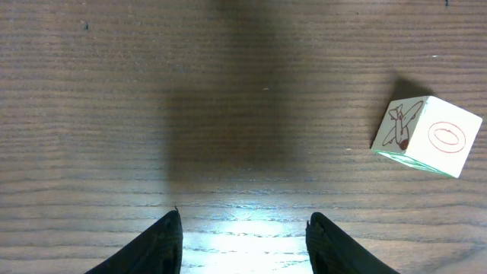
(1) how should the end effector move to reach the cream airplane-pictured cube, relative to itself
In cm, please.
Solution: 8.5 cm right, then 2.6 cm up, then 3.2 cm forward.
